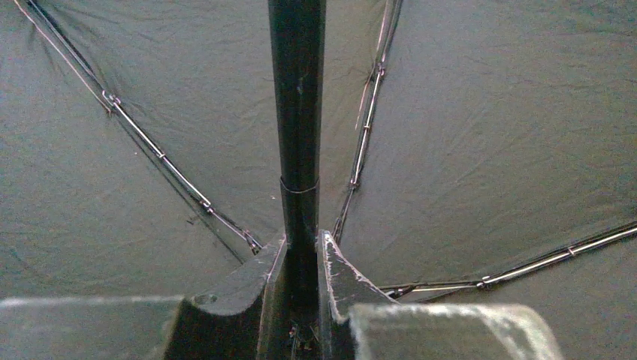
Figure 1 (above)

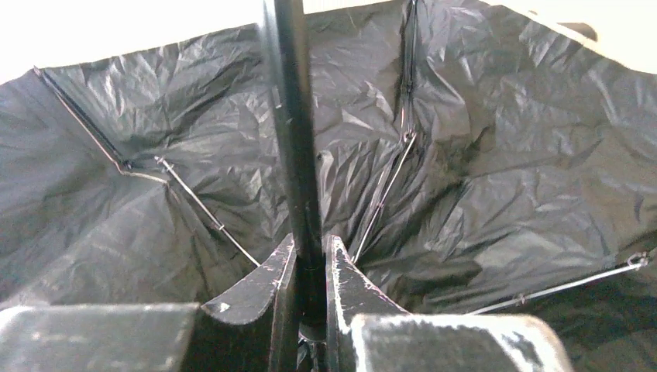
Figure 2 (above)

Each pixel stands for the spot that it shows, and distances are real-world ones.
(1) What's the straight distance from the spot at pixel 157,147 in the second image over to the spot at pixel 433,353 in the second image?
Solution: Taking depth into account, the spot at pixel 157,147 in the second image and the spot at pixel 433,353 in the second image are 0.384 meters apart.
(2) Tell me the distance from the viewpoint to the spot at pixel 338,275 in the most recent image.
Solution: The spot at pixel 338,275 in the most recent image has a depth from the camera of 0.095 meters.
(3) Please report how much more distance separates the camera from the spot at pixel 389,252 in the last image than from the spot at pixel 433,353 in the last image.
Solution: The distance from the camera to the spot at pixel 389,252 in the last image exceeds that to the spot at pixel 433,353 in the last image by 0.264 meters.
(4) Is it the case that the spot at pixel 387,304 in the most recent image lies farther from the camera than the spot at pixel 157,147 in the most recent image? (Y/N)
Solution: N
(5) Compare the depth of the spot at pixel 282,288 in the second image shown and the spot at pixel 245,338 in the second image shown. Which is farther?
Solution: Depth comparison of the spot at pixel 282,288 in the second image shown and the spot at pixel 245,338 in the second image shown: the farther is the spot at pixel 282,288 in the second image shown.
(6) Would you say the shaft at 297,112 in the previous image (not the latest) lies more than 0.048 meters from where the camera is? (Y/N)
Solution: Y
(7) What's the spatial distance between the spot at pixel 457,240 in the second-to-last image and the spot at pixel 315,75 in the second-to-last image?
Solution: The vector from the spot at pixel 457,240 in the second-to-last image to the spot at pixel 315,75 in the second-to-last image has a length of 0.274 meters.
